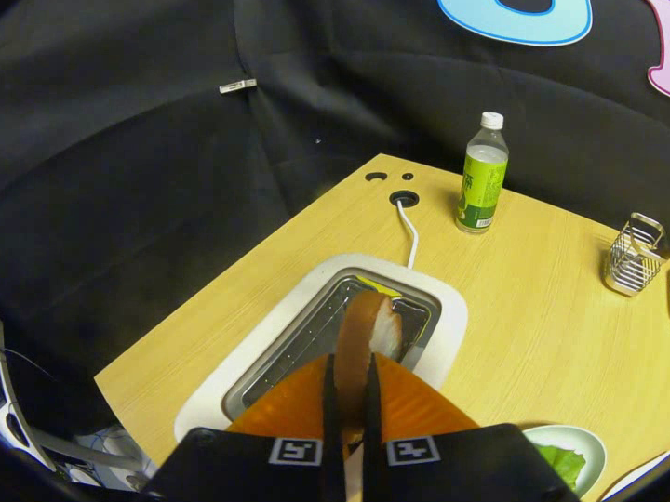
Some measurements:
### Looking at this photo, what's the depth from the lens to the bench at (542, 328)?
30.0 centimeters

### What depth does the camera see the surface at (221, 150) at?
66.1 centimeters

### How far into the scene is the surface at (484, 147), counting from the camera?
34.9 centimeters

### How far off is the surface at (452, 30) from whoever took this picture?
38.4 centimeters

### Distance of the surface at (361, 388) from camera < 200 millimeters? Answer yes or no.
yes

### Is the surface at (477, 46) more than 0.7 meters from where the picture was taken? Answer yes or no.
no

